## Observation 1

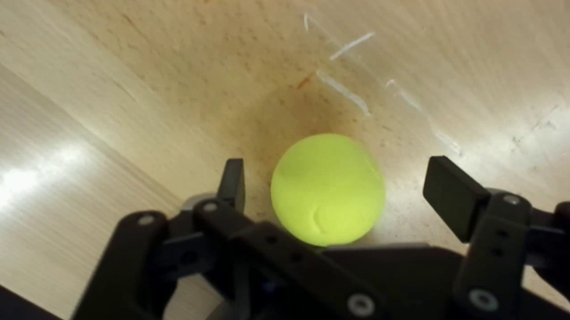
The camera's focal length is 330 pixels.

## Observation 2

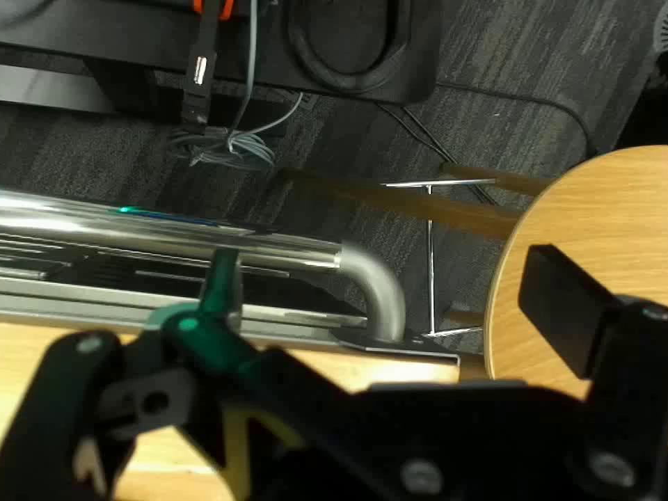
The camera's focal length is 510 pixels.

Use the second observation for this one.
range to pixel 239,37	44.6 centimetres.
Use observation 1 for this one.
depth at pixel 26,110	19.3 centimetres.
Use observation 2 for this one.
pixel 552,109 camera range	138.8 centimetres.
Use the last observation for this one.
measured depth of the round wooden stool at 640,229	56.1 centimetres.
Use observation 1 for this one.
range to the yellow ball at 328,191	16.4 centimetres.
